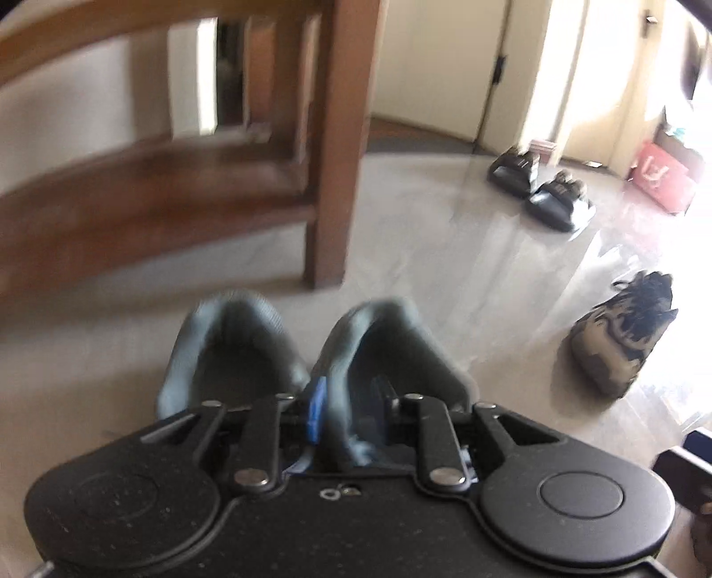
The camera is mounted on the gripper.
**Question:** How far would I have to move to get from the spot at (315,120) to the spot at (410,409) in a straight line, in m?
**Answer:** approx 0.184 meters

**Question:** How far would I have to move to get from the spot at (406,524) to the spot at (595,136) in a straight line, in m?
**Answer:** approx 1.597 meters

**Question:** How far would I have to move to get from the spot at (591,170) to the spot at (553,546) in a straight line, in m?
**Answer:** approx 1.479 meters

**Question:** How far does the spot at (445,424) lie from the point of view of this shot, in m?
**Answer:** 0.082 meters or so.

